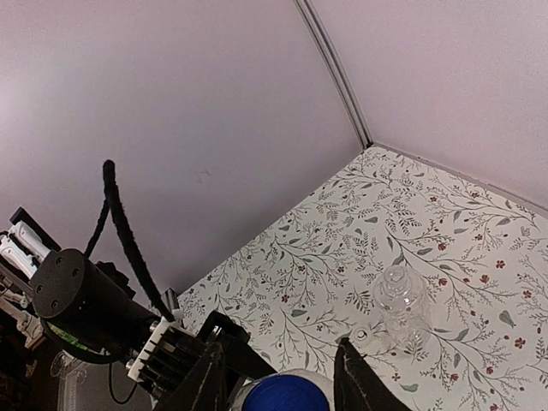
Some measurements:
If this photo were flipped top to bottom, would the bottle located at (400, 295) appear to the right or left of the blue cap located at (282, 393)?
right

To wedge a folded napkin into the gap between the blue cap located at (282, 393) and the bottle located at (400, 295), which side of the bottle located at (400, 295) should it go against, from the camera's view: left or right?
left

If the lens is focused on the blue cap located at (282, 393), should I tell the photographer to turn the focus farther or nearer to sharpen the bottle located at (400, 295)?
farther

